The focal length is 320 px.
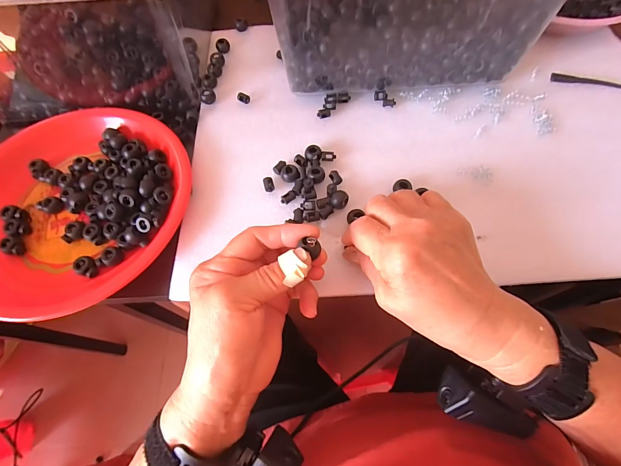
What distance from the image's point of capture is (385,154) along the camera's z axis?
0.343m

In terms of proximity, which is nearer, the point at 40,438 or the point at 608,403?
the point at 608,403

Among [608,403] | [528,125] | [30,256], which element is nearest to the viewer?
[608,403]

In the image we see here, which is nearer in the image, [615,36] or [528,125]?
[528,125]

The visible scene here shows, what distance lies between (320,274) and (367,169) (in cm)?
13.8

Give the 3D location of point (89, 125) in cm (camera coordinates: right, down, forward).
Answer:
(-26.3, -12.8, 38.2)

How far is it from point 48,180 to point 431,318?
0.392 metres

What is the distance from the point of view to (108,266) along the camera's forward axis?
0.301 meters

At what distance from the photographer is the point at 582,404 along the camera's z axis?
0.652 ft

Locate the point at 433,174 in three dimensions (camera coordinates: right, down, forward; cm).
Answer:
(12.5, -5.9, 32.7)

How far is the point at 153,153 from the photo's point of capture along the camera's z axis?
1.098 ft

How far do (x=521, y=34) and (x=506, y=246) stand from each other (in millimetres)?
210

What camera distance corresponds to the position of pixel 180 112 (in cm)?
37.8

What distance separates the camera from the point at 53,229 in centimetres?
32.4

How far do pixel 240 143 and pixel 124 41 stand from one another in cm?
19.7

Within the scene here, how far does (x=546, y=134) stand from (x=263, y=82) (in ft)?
1.050

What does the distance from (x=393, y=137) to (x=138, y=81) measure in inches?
11.90

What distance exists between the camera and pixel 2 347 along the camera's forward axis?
96.5 centimetres

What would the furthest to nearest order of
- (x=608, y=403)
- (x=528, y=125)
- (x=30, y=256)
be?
(x=528, y=125) → (x=30, y=256) → (x=608, y=403)

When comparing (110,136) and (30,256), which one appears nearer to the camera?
(30,256)

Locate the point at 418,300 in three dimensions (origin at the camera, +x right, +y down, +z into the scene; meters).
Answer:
(0.070, 0.043, 0.208)

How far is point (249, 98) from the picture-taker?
1.236 ft

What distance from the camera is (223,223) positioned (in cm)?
31.0
